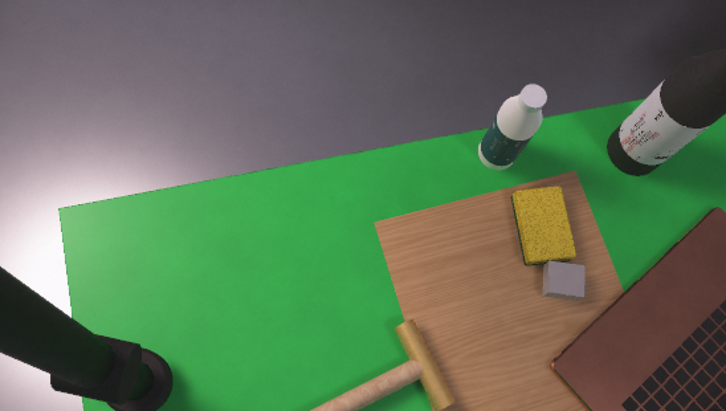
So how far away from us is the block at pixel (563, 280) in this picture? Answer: Depth: 34.3 inches.
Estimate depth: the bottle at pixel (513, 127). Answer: Close to 32.7 inches.
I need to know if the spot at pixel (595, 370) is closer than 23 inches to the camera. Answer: No
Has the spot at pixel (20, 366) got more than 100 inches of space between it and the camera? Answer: No
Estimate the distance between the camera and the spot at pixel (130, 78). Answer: It's roughly 69.6 inches from the lens.
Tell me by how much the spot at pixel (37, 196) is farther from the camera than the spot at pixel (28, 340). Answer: by 47.6 inches
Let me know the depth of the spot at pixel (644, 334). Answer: It's about 34.2 inches away.
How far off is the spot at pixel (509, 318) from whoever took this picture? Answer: About 34.4 inches from the camera.
